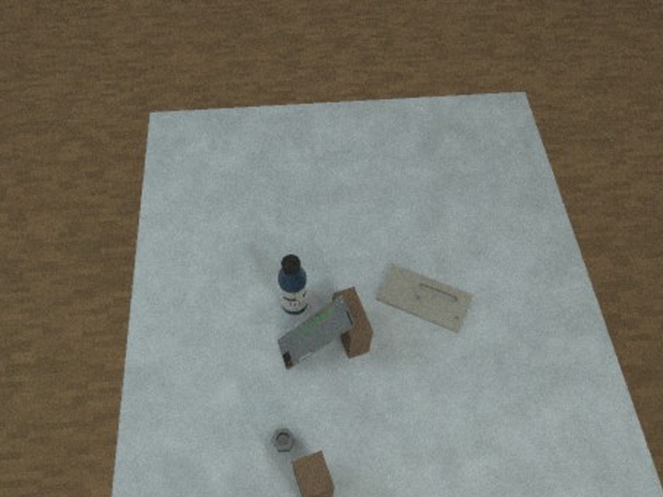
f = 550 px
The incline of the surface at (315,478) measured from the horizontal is 0 degrees.
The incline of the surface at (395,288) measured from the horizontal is 0 degrees.
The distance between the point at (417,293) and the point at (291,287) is 0.229 m.
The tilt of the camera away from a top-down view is 32 degrees.
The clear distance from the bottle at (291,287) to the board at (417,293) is 0.122 m.
